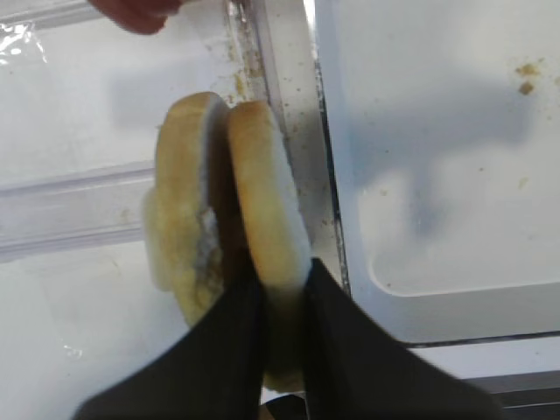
### the spot at (206, 262) further from lens than the spot at (222, 369)
1. Yes
2. No
1. Yes

### Distance of the spot at (397, 365) from the lens?
1. 2.6 in
2. 1.8 in
1. 2.6 in

### Determine the distance from the spot at (195, 144) to the spot at (397, 365).
1. 2.8 in
2. 1.5 in
3. 0.8 in
1. 2.8 in

### From where this photo was taken, how far away is the spot at (526, 310)?
1. 7.5 in
2. 14.8 in
3. 29.4 in
4. 3.8 in
1. 7.5 in

### I need the actual distance from the spot at (290, 71) to the spot at (395, 144), not the on-screen one.
1. 2.2 in
2. 0.5 in
3. 0.8 in
4. 1.3 in
1. 2.2 in

### closer to camera: the spot at (195, 144) or the spot at (290, 71)?
1. the spot at (290, 71)
2. the spot at (195, 144)
2. the spot at (195, 144)

### Can you tell how far the spot at (395, 144) is from the camera?
1. 10.4 in
2. 7.3 in
2. 7.3 in

### The spot at (526, 310) from the spot at (222, 369), distance?
1. 12.9 in
2. 24.6 in
3. 6.8 in
3. 6.8 in

